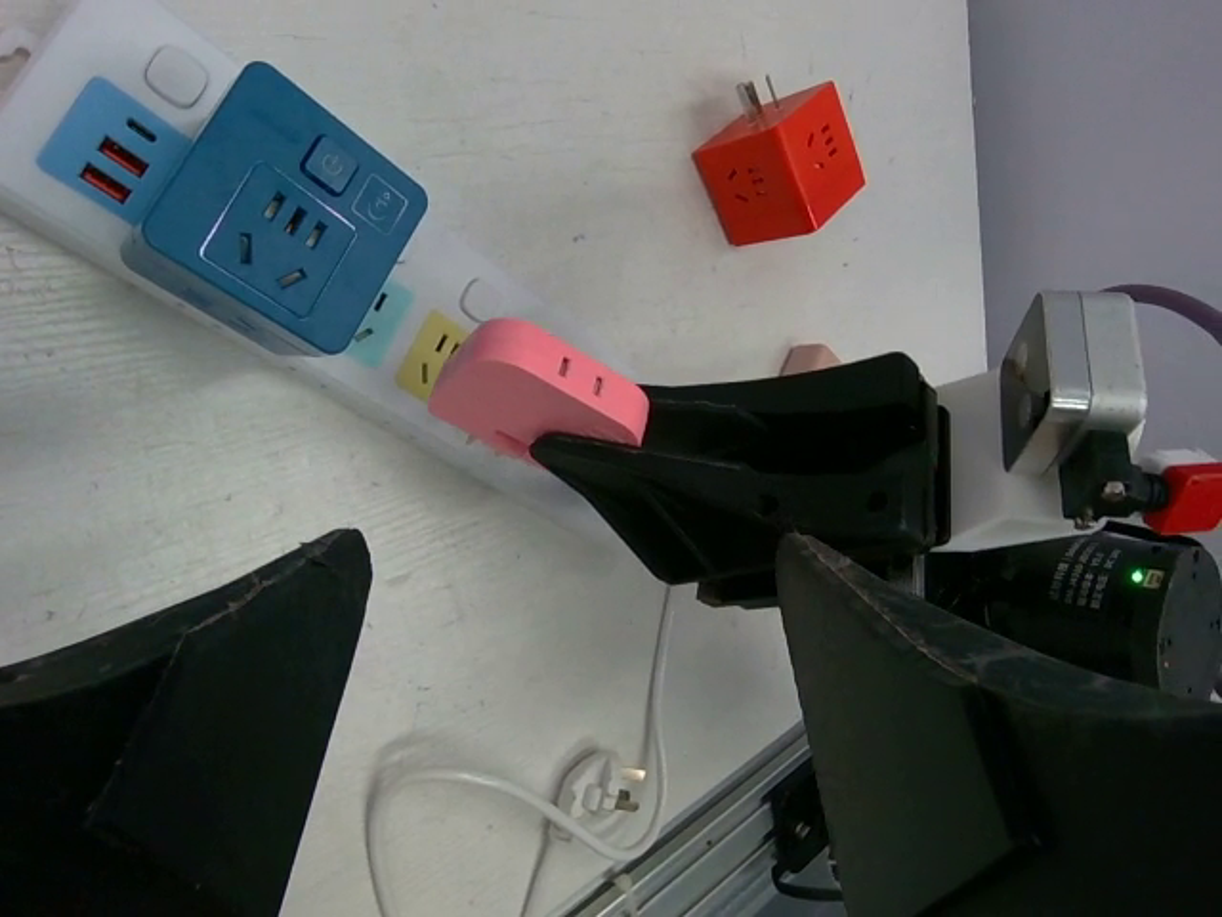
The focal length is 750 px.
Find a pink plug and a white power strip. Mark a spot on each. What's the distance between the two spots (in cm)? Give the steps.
Pink plug: pixel (516, 383), depth ≈ 22.9 cm
White power strip: pixel (128, 42), depth ≈ 22.7 cm
Gap across the image ≈ 15.8 cm
Depth gap = 22.9 − 22.7 = 0.2 cm
Straight-line distance = √(gap across the image² + depth gap²) = √(15.8² + 0.2²) = 15.8 cm
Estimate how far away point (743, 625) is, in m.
0.48
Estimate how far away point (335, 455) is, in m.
0.31
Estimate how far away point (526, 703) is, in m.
0.38
